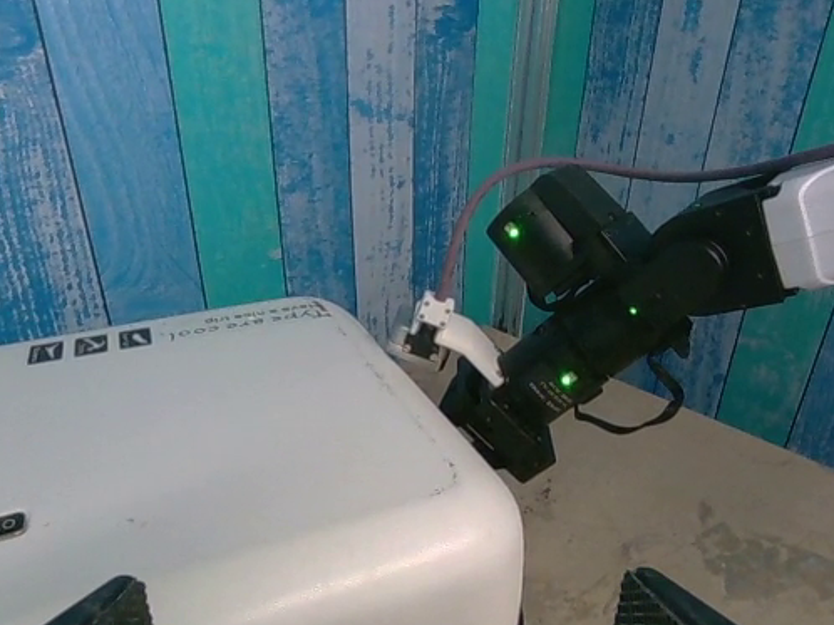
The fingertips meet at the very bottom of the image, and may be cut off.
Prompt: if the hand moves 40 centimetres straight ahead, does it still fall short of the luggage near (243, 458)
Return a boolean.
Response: False

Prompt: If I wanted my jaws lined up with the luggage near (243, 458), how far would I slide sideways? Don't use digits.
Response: Left by seven centimetres.

